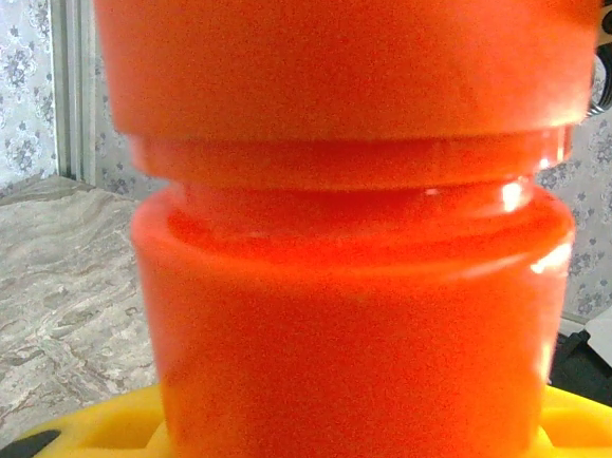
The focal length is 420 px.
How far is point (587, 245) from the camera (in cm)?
68.7
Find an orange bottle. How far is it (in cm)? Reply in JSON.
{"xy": [353, 250], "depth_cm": 4.8}
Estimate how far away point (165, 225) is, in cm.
5.4
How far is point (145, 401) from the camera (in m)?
0.07
